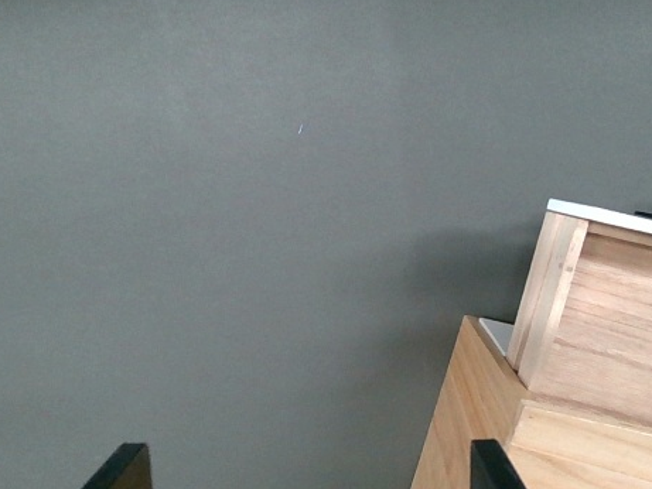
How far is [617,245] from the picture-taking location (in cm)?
43.7

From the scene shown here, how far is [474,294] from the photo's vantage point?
1.862 feet

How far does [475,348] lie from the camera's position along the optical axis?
19.89 inches

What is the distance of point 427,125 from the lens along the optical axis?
0.54m

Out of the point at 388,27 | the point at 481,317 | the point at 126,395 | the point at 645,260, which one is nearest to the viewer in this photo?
the point at 645,260

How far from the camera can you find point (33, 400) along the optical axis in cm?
61.4

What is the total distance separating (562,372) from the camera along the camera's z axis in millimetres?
451

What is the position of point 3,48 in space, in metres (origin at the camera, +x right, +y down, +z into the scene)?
(-0.311, -0.189, 0.547)

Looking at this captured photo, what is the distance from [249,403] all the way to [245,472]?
87 millimetres

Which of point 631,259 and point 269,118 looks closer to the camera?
point 631,259

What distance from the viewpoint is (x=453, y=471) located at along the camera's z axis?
1.556 ft

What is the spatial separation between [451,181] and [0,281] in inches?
19.05

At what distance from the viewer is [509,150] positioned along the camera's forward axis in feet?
1.77

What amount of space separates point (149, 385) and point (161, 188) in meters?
0.22

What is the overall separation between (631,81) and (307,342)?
415 millimetres

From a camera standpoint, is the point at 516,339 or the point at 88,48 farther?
the point at 88,48

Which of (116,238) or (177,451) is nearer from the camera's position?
(116,238)

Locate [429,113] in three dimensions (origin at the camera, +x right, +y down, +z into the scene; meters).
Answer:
(0.101, -0.127, 0.538)

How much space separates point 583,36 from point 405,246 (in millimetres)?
262

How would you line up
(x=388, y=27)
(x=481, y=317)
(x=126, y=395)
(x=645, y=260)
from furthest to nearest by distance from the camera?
(x=126, y=395)
(x=481, y=317)
(x=388, y=27)
(x=645, y=260)

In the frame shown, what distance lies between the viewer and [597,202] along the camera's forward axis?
54.4 centimetres

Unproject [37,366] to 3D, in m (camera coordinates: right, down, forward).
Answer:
(-0.317, 0.135, 0.607)

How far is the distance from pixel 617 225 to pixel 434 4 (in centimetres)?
28.0
